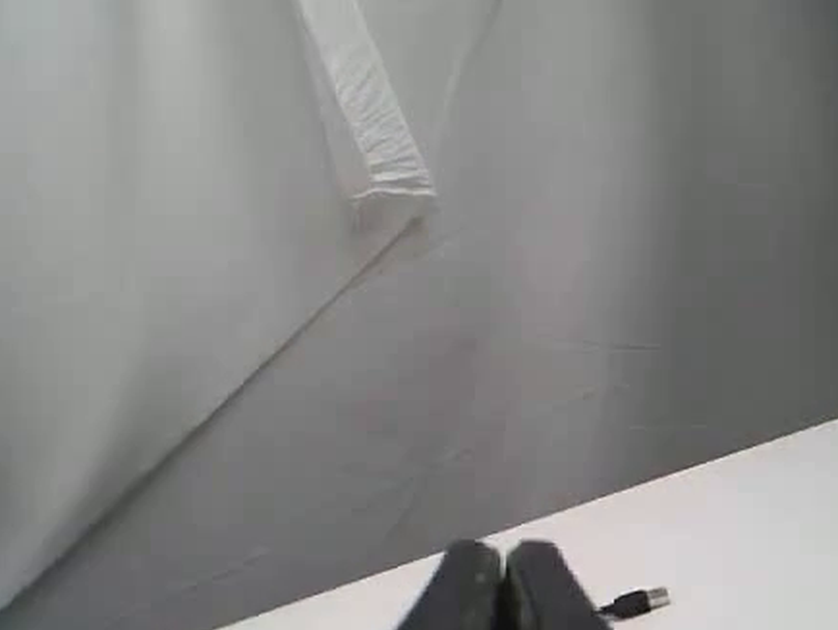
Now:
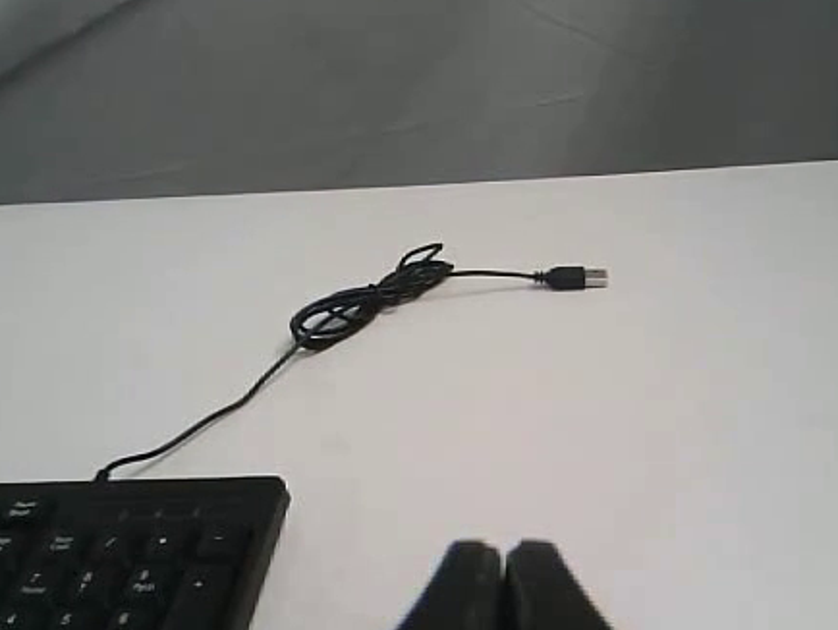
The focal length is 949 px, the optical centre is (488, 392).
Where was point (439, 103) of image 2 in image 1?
[475, 438]
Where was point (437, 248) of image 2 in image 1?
hidden
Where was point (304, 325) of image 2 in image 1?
out of view
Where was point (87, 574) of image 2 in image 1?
out of view
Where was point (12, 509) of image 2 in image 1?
out of view
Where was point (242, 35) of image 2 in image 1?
[290, 431]
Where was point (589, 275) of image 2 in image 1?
[651, 596]
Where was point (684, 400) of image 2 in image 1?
out of view
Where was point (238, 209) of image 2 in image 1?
[319, 609]
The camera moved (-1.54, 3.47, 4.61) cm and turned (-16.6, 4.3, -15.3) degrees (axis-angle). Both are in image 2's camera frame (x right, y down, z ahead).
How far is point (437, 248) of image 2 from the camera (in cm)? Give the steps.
Match in image 1: hidden, so can't triangulate
Estimated depth: about 54.8 cm
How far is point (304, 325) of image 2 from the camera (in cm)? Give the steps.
Match in image 1: out of view, so can't triangulate
Estimated depth: about 47.3 cm
